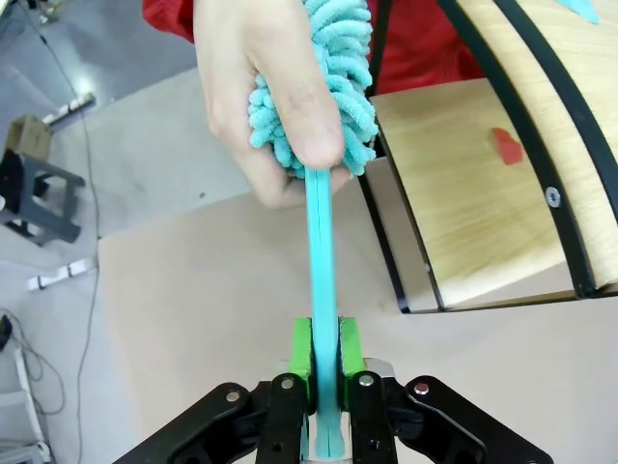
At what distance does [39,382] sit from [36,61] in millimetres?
2162

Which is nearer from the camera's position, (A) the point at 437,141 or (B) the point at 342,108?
(B) the point at 342,108

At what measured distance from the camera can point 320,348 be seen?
0.416 feet

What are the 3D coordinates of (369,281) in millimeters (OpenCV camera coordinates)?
(68, 54, 430)

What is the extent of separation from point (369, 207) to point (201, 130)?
1.270 meters

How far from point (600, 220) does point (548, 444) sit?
47.4 cm

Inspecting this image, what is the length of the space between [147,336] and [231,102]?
0.392m

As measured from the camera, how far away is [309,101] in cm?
11.3

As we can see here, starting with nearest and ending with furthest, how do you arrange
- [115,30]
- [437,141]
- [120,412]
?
1. [437,141]
2. [120,412]
3. [115,30]

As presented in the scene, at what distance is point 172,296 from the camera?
1.426 feet

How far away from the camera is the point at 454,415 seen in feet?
0.280

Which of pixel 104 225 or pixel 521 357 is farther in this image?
pixel 104 225

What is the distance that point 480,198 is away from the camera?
0.281 meters

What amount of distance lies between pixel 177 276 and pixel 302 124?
0.382 meters

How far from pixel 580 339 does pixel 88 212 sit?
180.6 cm

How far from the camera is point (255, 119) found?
0.137 metres

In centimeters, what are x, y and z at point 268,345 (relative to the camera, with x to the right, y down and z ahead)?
(-5.7, 13.3, 41.7)

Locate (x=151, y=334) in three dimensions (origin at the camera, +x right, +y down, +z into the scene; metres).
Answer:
(-0.219, 0.130, 0.423)

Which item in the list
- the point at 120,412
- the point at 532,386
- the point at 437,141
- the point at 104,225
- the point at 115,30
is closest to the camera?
the point at 437,141

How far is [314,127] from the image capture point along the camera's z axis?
11.4 cm

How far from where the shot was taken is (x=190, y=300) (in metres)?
0.433

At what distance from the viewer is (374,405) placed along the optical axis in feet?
0.302

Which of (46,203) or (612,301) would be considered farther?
(46,203)
